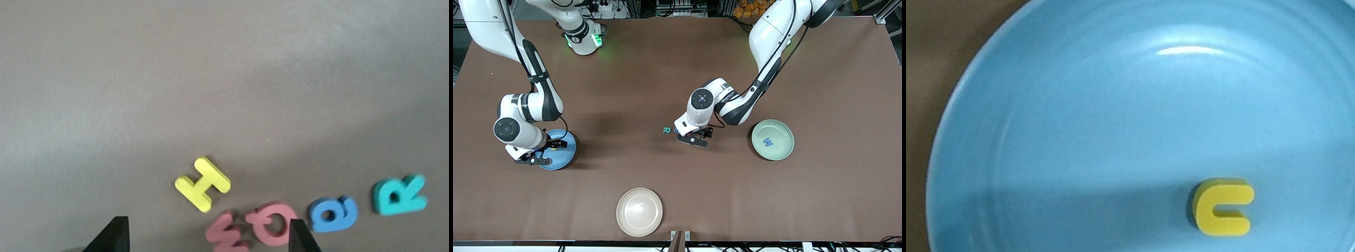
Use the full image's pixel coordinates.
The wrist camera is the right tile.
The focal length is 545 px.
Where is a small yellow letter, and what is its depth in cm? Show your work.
Location: (1207, 210)
Endpoints: (1223, 178), (1223, 235)
Span in pixels = 235 − 178 = 57 px
True span ≈ 2.4 cm
Depth = focal length × true span / span in pixels = 545 × 2.4 / 57 = 22.9 cm
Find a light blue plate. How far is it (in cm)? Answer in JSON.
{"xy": [1058, 99], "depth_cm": 20.8}
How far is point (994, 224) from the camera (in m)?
0.21
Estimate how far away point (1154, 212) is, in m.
0.23
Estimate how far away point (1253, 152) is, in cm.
22.8
